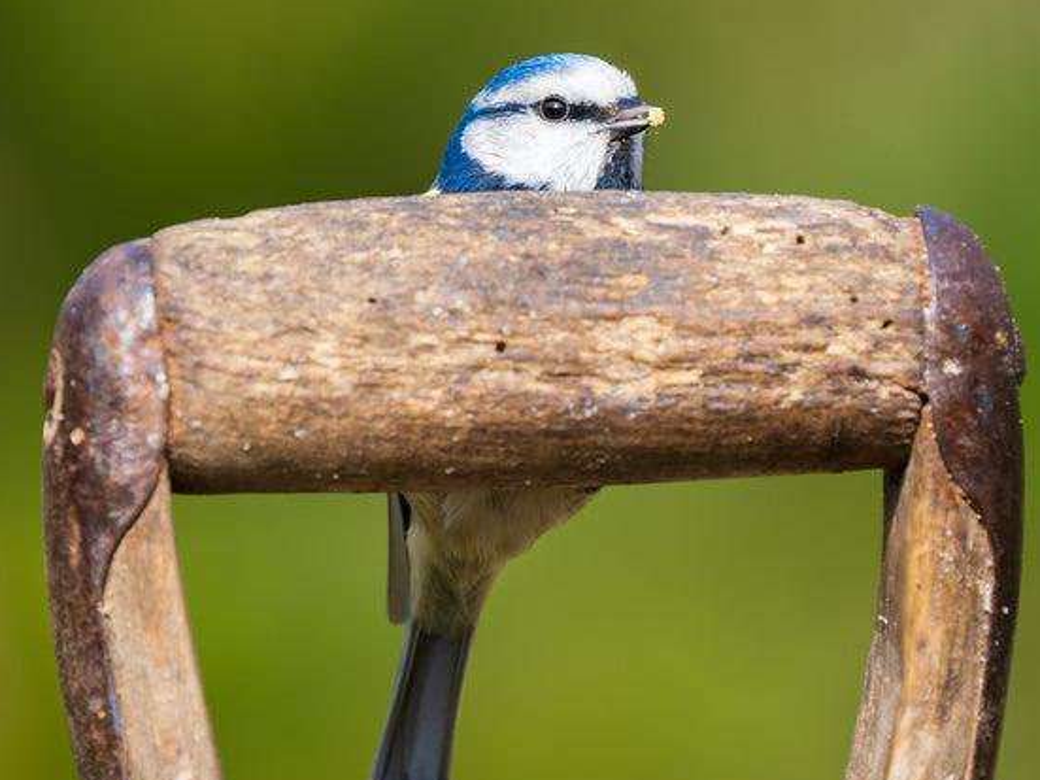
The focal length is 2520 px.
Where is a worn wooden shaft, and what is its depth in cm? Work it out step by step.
Pixel: (536, 340)
Edges: (168, 352), (922, 329)
Apparent size = sqrt((922 - 168)**2 + (352 - 329)**2) = 754 px
Actual size ~ 9.1 cm
Depth = focal length * actual size / apparent size = 2520 * 9.1 / 754 = 30.4 cm
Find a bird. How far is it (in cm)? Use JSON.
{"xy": [489, 524], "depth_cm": 38.8}
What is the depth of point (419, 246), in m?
0.304
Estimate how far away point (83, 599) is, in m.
0.298
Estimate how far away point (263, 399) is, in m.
0.300
